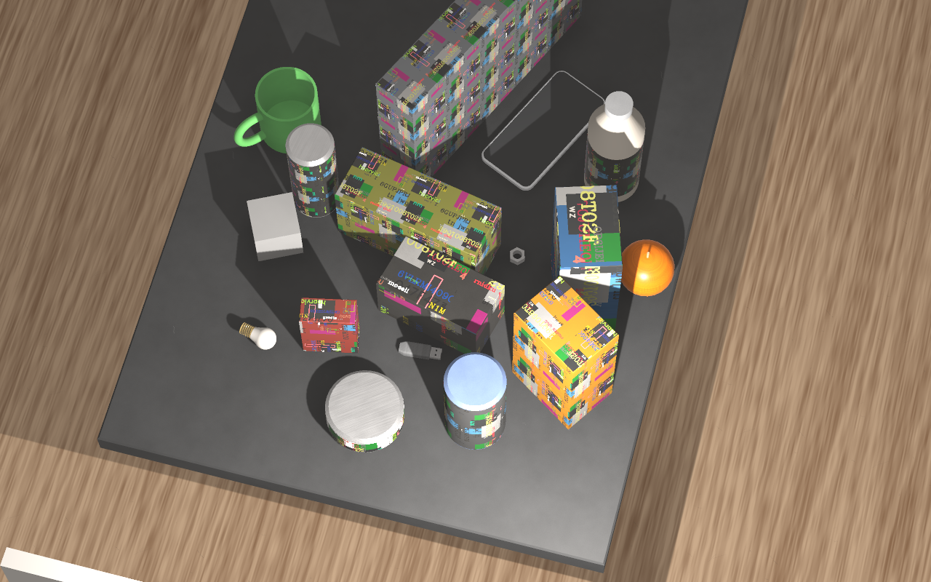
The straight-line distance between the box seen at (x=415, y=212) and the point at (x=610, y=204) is 0.2 m.
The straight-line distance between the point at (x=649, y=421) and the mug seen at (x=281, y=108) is 0.9 m.
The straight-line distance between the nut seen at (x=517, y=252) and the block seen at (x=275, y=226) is 0.3 m.
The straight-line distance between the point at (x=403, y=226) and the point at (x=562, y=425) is 0.3 m.
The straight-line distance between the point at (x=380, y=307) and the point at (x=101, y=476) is 0.9 m.
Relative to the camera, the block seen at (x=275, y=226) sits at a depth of 2.8 m.
